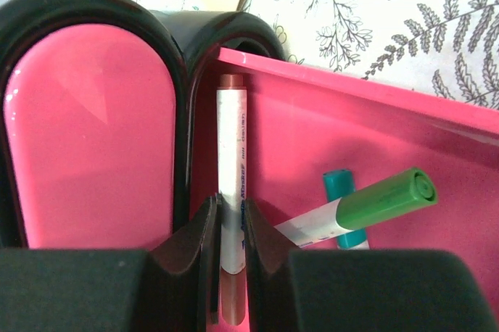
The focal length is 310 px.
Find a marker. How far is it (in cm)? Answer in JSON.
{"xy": [403, 193], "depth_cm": 8.9}
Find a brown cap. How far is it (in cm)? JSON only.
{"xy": [232, 81], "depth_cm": 13.1}
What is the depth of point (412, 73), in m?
0.115
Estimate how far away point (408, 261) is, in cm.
3.3
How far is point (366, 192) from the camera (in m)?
0.102
